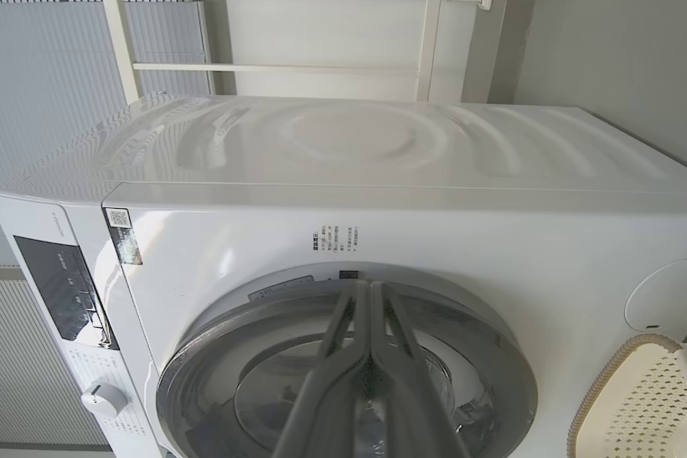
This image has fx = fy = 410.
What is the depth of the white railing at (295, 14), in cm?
97.8
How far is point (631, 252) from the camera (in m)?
0.412
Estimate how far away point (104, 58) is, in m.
1.066
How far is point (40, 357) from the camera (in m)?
1.558
